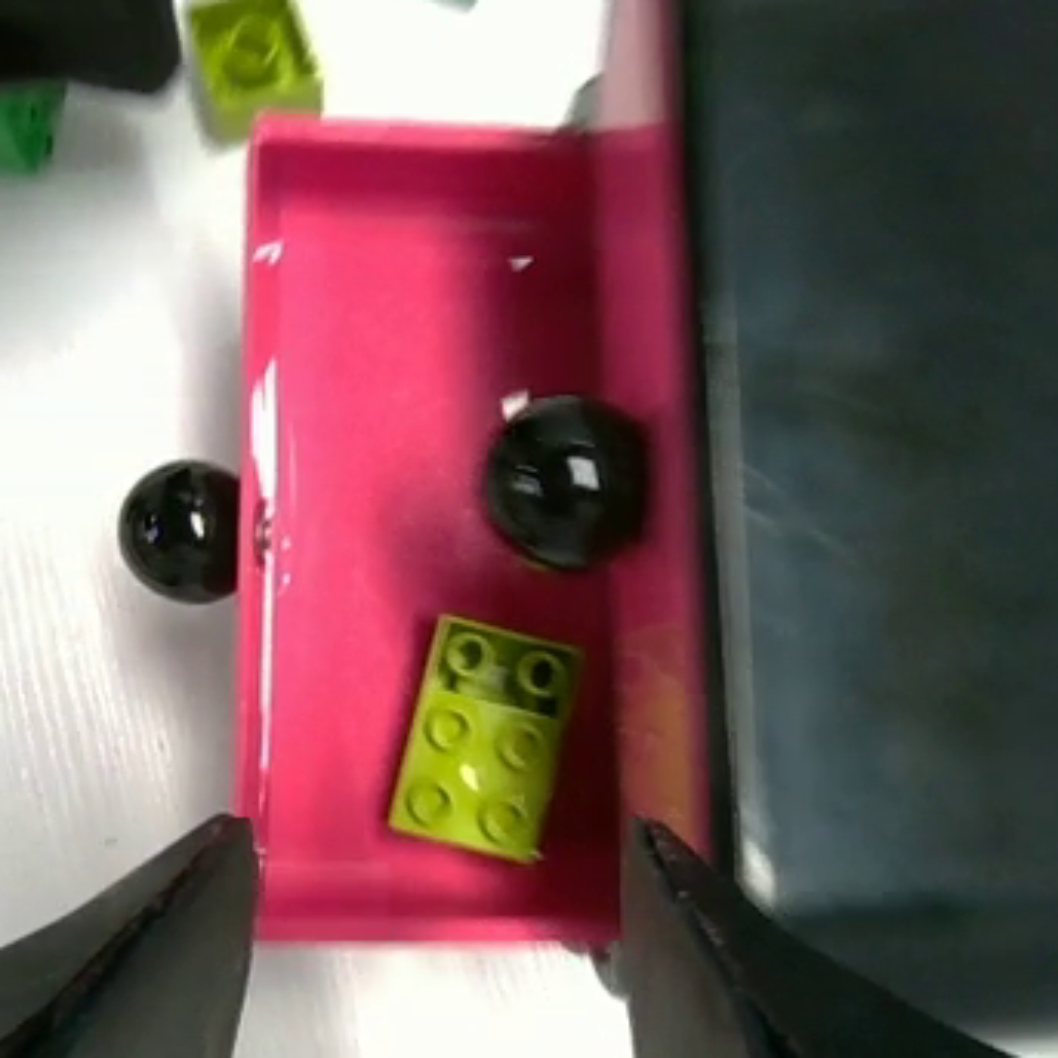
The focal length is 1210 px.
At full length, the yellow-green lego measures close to 2 inches.
